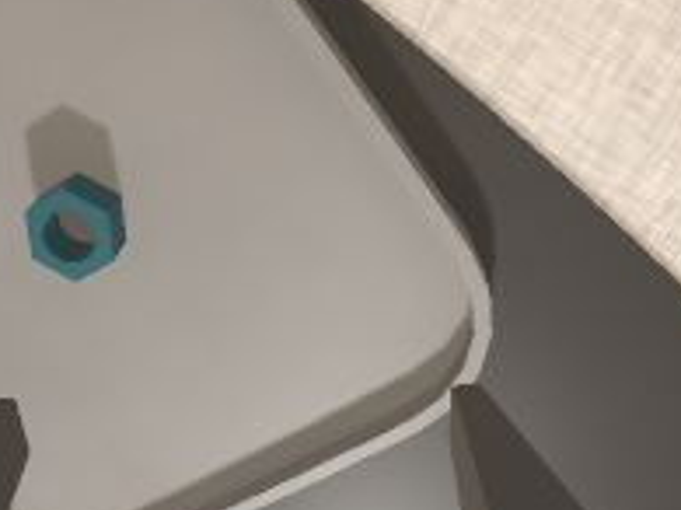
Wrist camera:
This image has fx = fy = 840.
- Could you estimate how far the nut seen at 68,246 is from the camera? (Unit: cm) Round it.
= 24
- Out of the tray seen at 214,162 and the point at 668,480, which one is the farther away?
= point at 668,480
- Work out how far the point at 357,57 is from the camera's viewpoint. (Unit: cm) Round it.
= 22
- How far is it from the nut seen at 68,246 over to the tray seen at 214,162? (Unit: cm) Round it.
= 5
- Estimate the camera's range to the point at 343,480. (Unit: cm) Round it.
= 29
- At what distance from the camera does the point at 361,40 appear? (Unit: cm) Round it.
= 22
- How much distance separates the camera from the point at 504,172? (Unit: cm) Round it.
= 23
